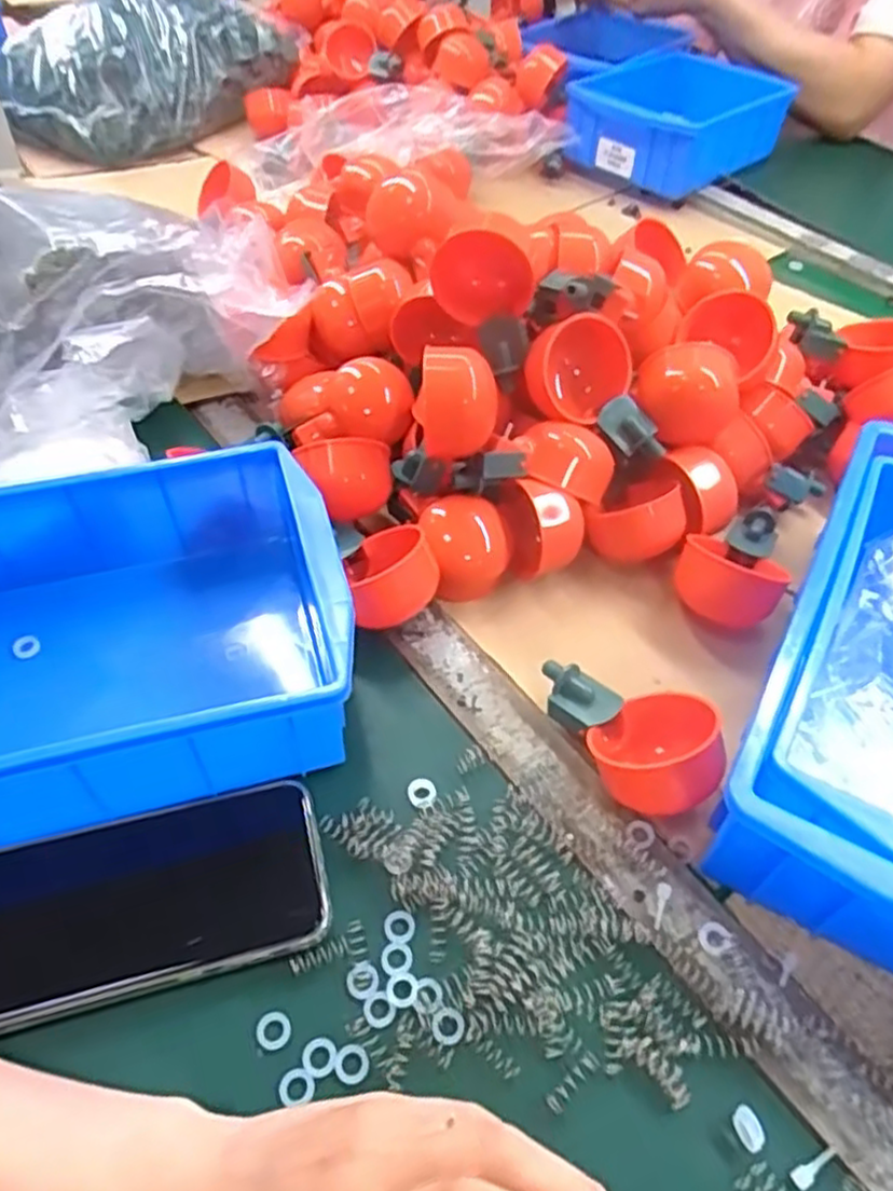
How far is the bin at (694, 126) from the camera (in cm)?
92.2
